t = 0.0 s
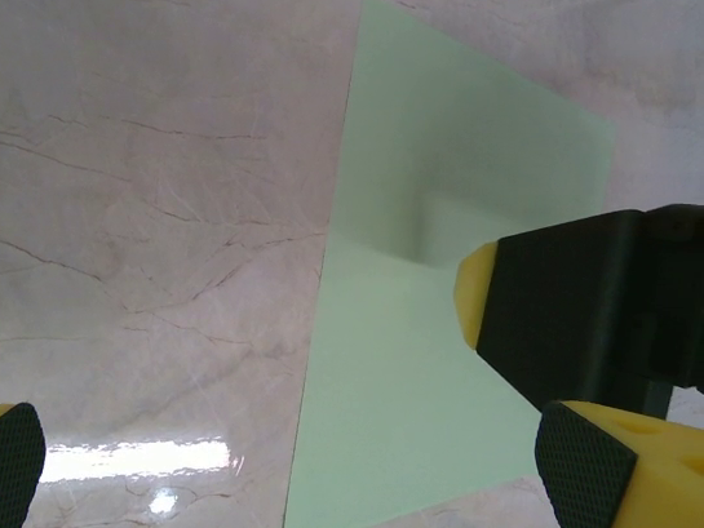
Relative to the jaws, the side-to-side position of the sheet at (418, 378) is 5.6 centimetres to the right.
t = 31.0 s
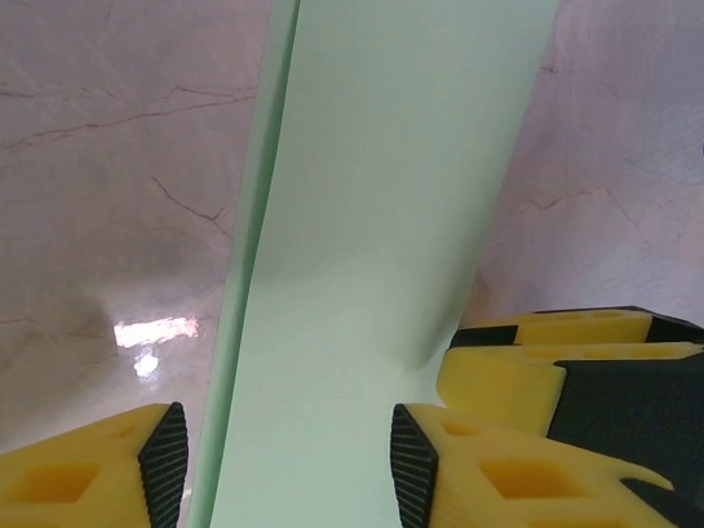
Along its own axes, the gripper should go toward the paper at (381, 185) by 2.5 centimetres to the right and 2.6 centimetres up.
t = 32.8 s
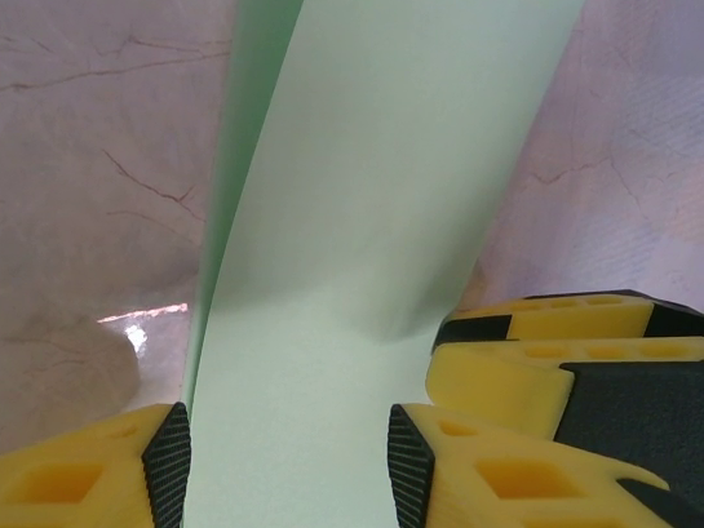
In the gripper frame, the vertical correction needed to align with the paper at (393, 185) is 2.9 centimetres up.
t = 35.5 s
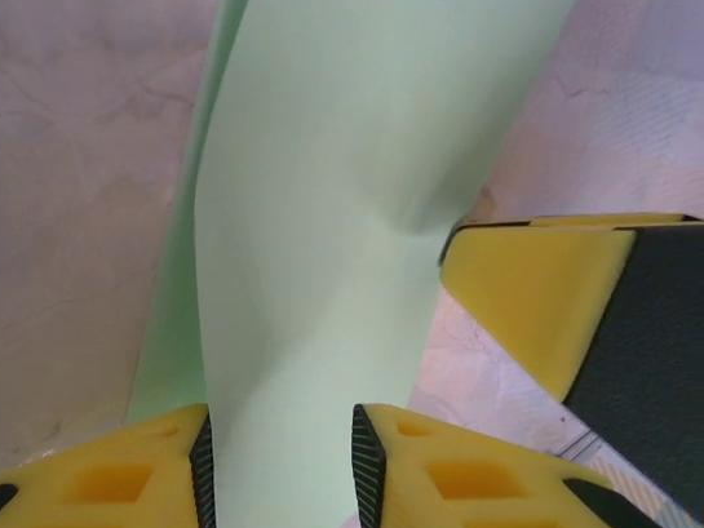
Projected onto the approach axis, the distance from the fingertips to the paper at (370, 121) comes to 3.9 centimetres.
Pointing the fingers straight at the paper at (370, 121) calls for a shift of 1.8 centimetres to the right and 4.7 centimetres up.
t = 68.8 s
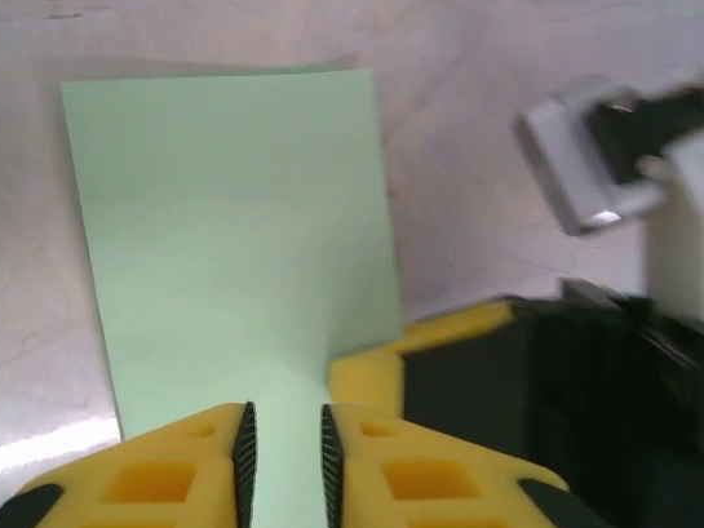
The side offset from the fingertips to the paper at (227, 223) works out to 1.8 centimetres to the left.
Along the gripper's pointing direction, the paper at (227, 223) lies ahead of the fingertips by 8.1 centimetres.
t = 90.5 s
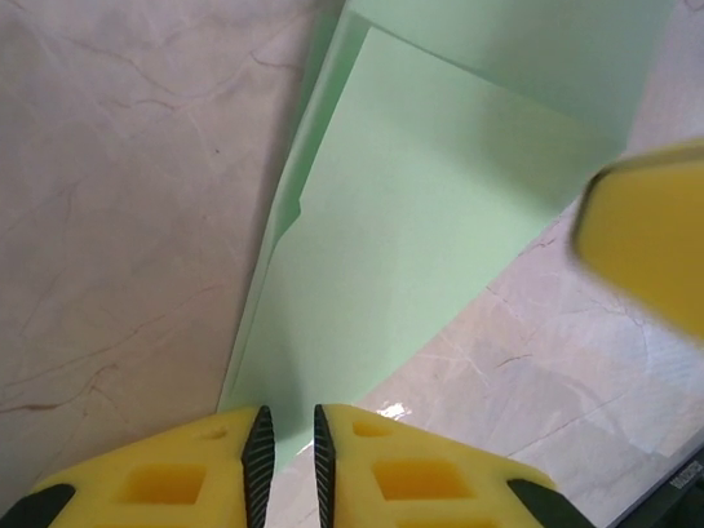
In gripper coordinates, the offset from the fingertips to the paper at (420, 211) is 2.6 centimetres to the right, 3.3 centimetres up and 2.4 centimetres forward.
